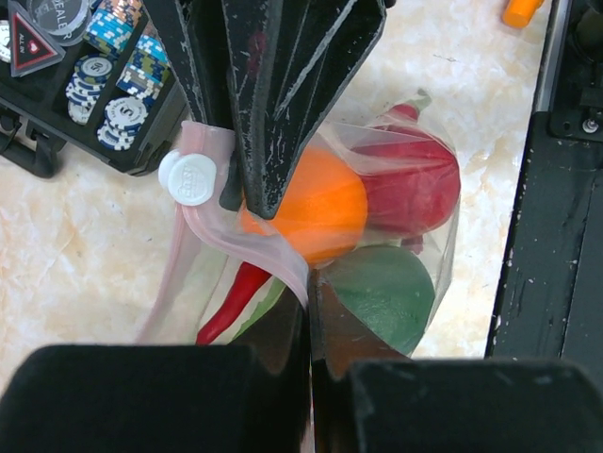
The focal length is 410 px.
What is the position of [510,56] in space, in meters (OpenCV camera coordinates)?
(0.208, -0.169, 0.397)

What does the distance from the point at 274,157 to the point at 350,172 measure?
0.348ft

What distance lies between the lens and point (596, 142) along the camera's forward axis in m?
0.378

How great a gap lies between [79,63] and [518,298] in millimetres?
487

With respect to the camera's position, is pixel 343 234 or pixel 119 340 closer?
pixel 343 234

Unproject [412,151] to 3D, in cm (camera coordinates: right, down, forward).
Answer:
(7.0, -4.7, 25.5)

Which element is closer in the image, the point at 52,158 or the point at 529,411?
the point at 529,411

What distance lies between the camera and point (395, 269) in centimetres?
22.1

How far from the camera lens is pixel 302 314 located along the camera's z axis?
10.4 centimetres

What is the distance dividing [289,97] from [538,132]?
35.8 cm

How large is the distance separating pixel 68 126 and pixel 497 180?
0.425 meters

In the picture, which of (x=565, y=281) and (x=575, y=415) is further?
(x=565, y=281)

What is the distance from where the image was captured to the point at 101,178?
450mm

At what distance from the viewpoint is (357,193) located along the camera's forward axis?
8.89 inches

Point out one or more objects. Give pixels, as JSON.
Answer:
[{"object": "red chilli", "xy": [229, 304]}, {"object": "zip-top bag", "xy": [439, 241]}]

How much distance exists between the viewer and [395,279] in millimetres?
217

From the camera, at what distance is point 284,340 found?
8.4cm

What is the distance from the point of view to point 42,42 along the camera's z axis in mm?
403
